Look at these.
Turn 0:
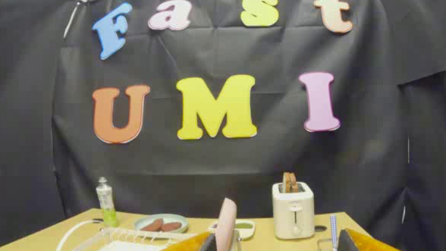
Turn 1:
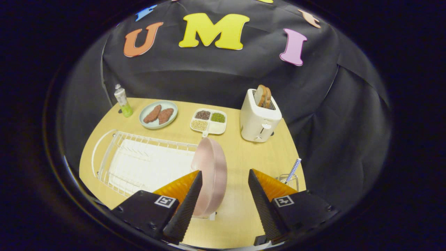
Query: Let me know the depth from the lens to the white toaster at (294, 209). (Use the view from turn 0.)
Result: Approx. 25.3 inches.
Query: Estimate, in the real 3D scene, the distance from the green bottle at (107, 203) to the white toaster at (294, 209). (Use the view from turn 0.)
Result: Approx. 25.6 inches.
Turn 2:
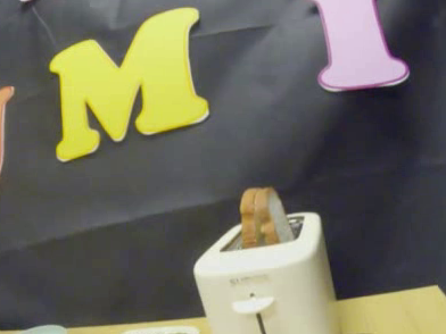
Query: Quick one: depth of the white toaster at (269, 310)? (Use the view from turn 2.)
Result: Approx. 11.6 inches.
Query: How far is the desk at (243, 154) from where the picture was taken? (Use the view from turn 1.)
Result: Approx. 17.1 inches.
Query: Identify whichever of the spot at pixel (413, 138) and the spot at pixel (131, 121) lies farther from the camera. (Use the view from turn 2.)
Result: The spot at pixel (131, 121).
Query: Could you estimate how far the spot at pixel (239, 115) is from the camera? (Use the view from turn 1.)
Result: Approx. 24.5 inches.
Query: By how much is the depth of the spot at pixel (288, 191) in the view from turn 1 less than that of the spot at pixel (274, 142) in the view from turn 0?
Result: 37.3 inches.
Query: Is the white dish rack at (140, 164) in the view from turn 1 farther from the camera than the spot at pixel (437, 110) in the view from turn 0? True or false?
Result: False.
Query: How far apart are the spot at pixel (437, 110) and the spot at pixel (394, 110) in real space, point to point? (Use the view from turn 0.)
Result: Approx. 10.2 inches.
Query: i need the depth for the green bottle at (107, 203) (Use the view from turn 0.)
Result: Approx. 30.4 inches.
